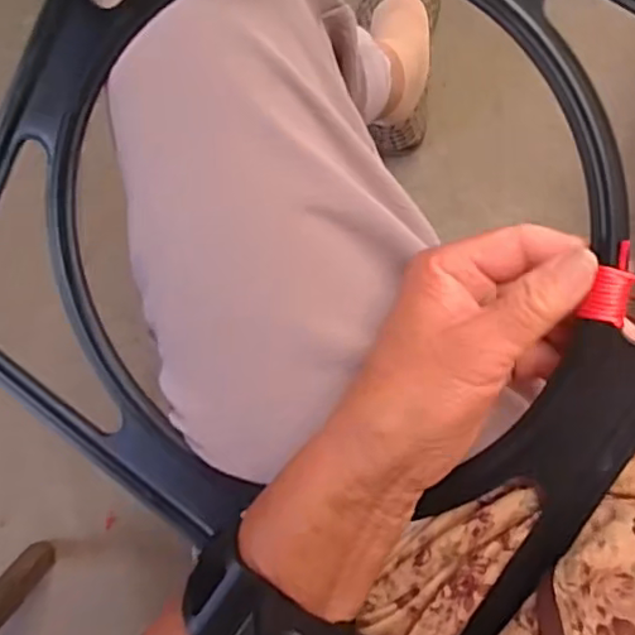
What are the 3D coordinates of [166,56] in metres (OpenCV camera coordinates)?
(-0.068, -0.120, 0.317)

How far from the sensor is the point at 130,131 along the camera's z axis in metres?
0.342

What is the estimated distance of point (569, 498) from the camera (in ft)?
0.966

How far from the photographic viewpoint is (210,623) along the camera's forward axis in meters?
0.309

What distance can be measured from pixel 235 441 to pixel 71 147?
16.0cm

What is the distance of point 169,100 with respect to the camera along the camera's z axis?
0.324 meters

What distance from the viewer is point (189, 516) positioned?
392 mm

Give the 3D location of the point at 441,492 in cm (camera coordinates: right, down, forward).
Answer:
(5.6, 7.3, 31.9)

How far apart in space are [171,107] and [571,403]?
220 mm

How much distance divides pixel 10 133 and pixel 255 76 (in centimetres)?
13.2

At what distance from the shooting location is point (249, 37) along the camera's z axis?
310 mm

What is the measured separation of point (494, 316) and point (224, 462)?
15.4 centimetres

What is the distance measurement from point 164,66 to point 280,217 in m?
0.087

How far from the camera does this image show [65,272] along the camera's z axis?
0.370 metres

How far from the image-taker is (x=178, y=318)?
36.2 centimetres

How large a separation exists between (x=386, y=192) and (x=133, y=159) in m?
0.123

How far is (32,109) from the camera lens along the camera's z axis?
0.351 m

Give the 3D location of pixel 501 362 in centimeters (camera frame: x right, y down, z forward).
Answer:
(7.2, 1.6, 27.0)
